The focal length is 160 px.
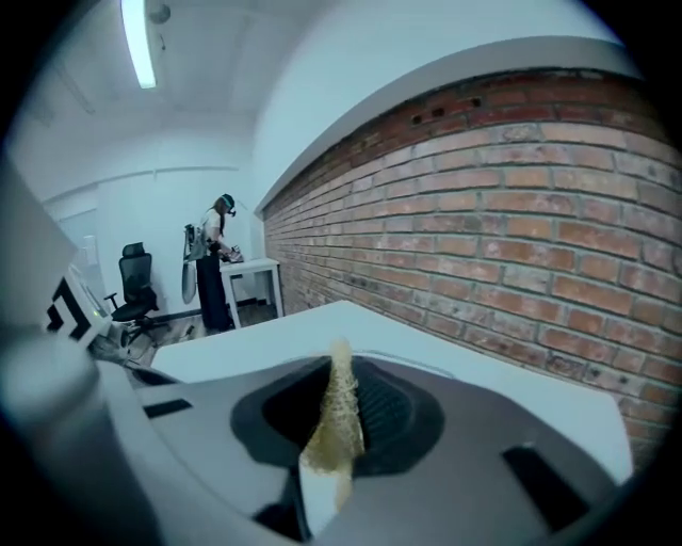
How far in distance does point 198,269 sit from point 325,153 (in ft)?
5.596

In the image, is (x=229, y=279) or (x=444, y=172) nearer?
(x=444, y=172)

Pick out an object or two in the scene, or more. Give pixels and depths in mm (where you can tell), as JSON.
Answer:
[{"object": "person", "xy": [212, 262]}, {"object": "office chair", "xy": [132, 283]}, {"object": "sponge", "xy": [335, 421], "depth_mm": 82}]

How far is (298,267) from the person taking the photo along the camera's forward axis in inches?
47.78

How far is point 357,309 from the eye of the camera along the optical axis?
520mm

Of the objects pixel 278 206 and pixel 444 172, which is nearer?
pixel 444 172

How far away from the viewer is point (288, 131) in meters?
0.785

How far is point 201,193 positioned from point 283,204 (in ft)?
5.139

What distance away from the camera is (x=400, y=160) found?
44.7 cm

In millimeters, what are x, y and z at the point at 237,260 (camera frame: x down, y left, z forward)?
(-189, 1219, 1687)

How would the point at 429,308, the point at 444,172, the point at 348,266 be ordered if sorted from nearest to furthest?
the point at 444,172, the point at 429,308, the point at 348,266

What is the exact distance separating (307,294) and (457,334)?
96.4 centimetres

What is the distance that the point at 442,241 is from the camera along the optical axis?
398 millimetres

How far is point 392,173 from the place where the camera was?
1.574 ft

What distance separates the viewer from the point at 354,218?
0.663m

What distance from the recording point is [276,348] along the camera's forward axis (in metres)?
0.329

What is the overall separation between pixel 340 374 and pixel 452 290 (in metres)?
0.425

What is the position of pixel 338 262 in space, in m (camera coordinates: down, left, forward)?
(-0.070, 0.016, 0.799)
